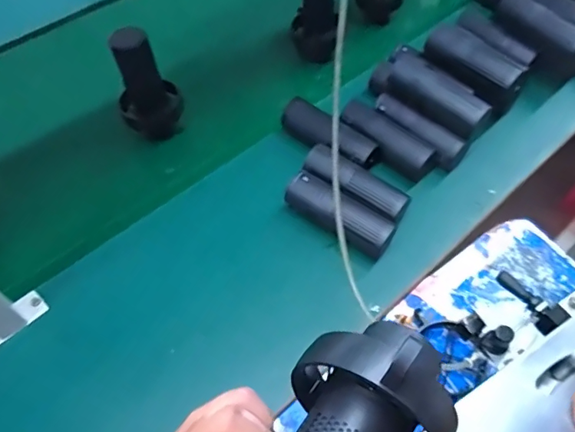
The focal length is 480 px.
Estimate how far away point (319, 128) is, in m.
0.725
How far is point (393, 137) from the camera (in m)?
0.714
